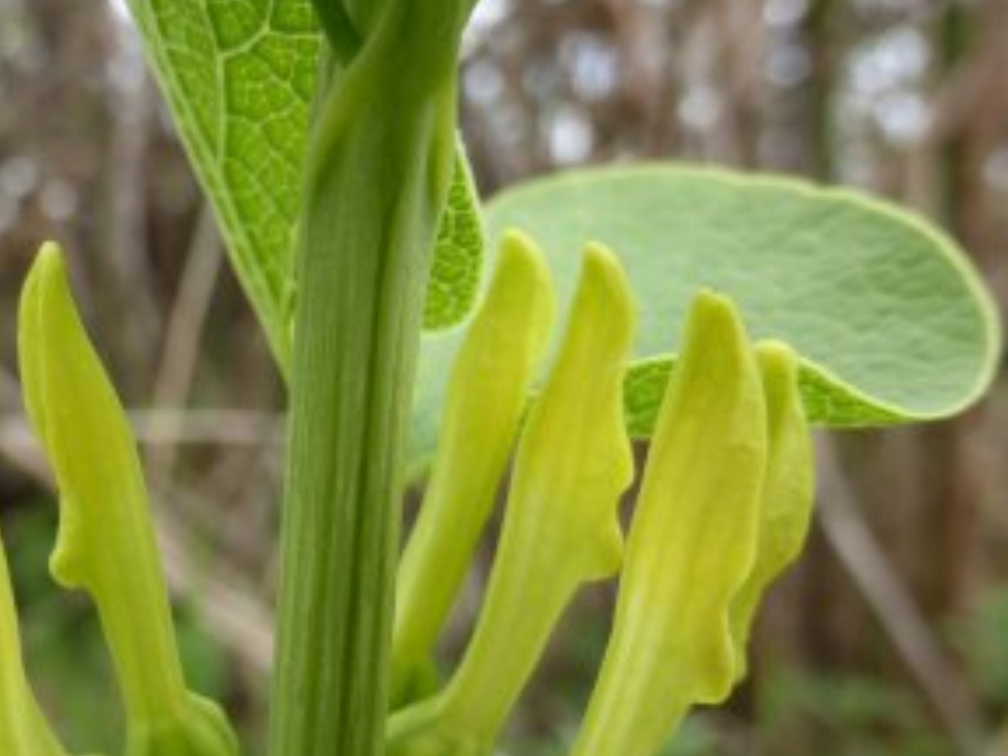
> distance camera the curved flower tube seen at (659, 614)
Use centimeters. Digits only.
11.3
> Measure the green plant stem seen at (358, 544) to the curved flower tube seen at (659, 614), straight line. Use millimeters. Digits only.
14
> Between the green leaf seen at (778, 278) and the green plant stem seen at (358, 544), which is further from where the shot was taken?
green leaf
